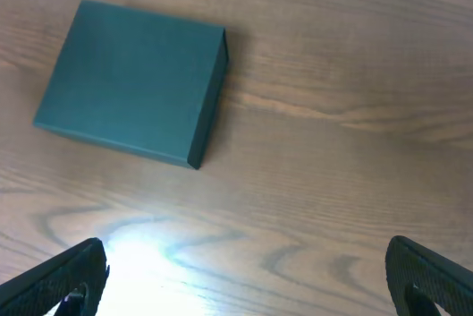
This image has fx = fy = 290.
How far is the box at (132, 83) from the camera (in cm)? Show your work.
True span ≈ 18.3 cm
Edges: (116, 148), (150, 13)
Span in the image = √((150 - 116)² + (148 - 13)²) = 139 px
Distance from the camera = focal length × true span / span in the image = 290 × 18.3 / 139 = 38.2 cm
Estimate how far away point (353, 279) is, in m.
0.388
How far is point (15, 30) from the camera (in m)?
0.477
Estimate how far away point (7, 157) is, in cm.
43.6
